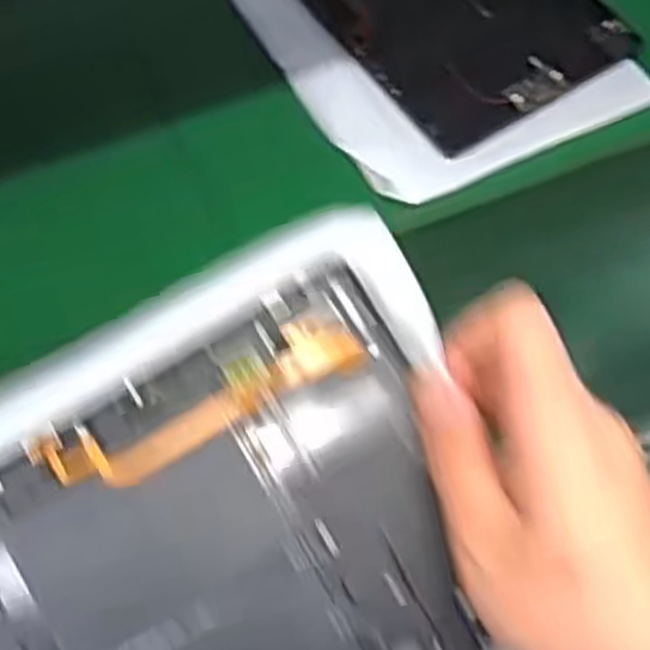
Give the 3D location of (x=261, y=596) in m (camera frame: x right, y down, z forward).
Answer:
(-0.023, 0.100, 0.311)

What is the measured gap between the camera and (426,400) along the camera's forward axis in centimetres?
32.0

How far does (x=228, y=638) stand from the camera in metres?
0.309

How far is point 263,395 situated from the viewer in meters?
0.331

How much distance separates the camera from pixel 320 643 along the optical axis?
1.009ft

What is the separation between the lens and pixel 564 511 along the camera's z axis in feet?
0.878

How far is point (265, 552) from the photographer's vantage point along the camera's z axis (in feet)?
1.033

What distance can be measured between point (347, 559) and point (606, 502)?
0.097 meters

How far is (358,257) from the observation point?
34.3 centimetres

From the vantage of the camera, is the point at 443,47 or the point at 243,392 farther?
the point at 443,47

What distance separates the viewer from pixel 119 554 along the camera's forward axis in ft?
1.050

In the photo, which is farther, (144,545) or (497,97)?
(497,97)

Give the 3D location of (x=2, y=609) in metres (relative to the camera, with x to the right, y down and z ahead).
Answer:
(-0.124, 0.109, 0.318)

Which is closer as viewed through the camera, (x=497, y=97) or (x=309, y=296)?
(x=309, y=296)

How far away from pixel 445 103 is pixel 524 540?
385 mm

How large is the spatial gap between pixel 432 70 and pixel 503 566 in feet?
1.356

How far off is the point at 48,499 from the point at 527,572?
179 millimetres

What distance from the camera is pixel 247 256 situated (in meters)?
0.353

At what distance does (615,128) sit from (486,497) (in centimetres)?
34.0

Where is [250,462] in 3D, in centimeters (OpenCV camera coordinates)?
(-2.8, 5.2, 32.3)
